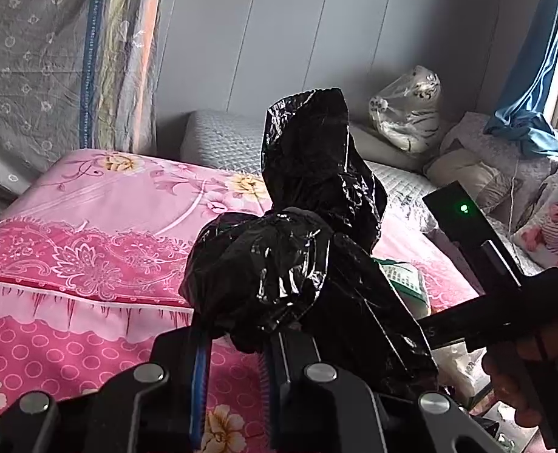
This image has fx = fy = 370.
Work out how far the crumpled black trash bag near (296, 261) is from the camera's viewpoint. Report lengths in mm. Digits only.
120
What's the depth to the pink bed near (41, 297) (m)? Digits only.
0.292
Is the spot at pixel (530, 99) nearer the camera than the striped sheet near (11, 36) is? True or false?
False.
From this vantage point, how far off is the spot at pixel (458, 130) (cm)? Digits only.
211.5
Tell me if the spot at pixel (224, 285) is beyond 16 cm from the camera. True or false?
False.
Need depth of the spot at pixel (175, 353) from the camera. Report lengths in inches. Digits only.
3.6
